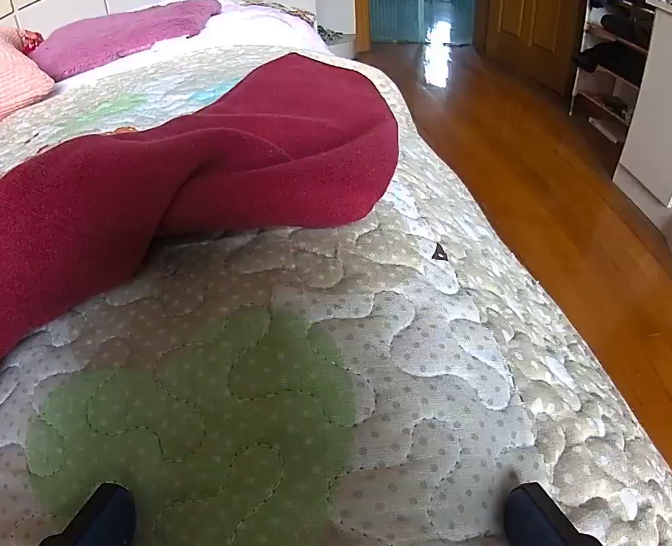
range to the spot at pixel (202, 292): 13.7 centimetres
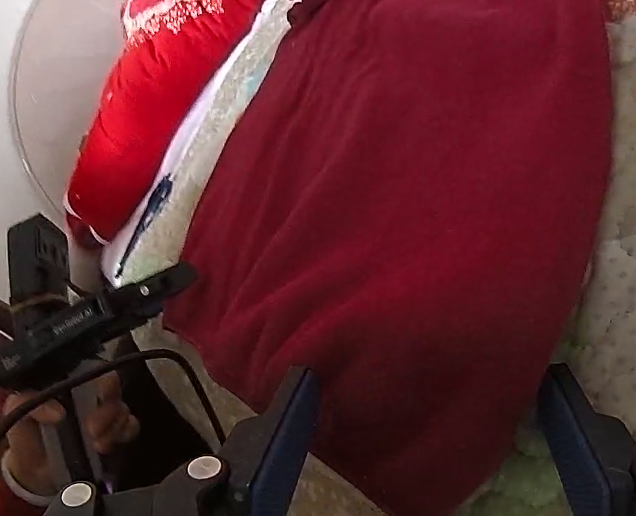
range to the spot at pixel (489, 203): 12.6 centimetres
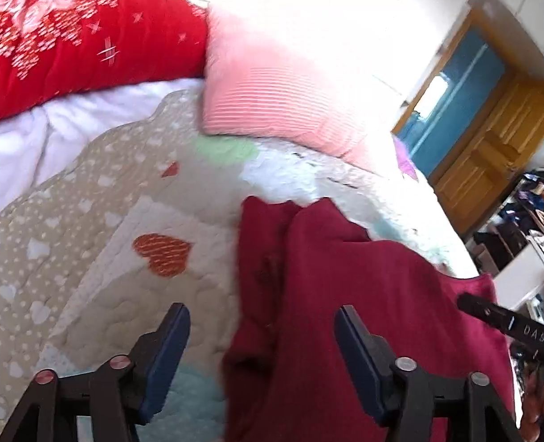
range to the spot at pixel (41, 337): 10.1 centimetres
